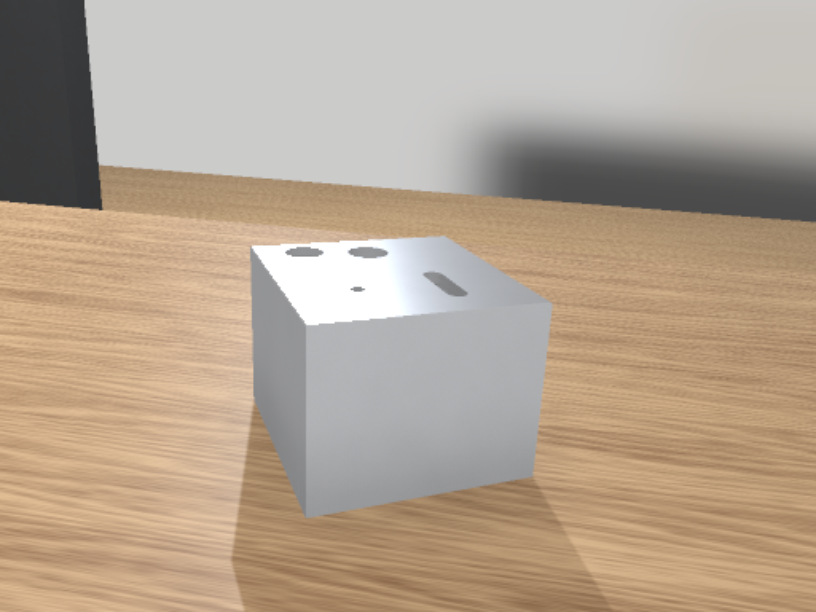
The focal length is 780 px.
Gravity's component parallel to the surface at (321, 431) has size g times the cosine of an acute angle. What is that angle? 0 degrees.
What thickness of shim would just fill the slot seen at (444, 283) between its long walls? 0.8 centimeters.
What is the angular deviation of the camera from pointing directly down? 70 degrees.
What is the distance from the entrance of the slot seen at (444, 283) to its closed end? 0.5 centimeters.
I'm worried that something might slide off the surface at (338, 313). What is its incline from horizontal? 0 degrees.
